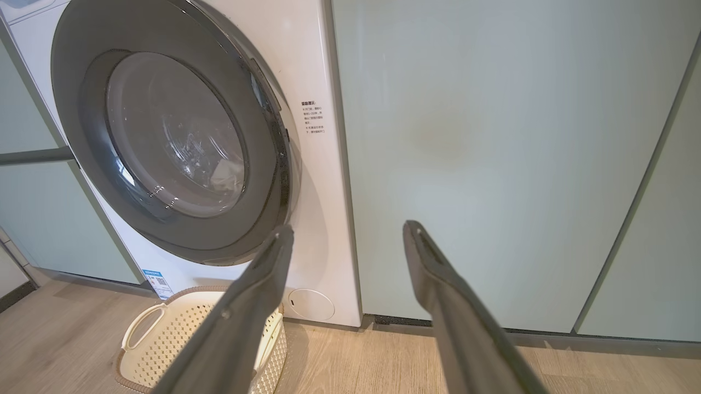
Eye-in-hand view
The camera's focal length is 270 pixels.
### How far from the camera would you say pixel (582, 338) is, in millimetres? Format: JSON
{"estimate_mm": 522}

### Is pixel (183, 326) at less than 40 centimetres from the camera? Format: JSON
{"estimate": false}

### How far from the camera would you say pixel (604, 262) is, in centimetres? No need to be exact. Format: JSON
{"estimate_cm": 42}

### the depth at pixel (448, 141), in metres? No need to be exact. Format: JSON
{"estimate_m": 0.37}

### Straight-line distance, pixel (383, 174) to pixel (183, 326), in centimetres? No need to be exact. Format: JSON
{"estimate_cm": 59}

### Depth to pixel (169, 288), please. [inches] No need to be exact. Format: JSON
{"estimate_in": 29}

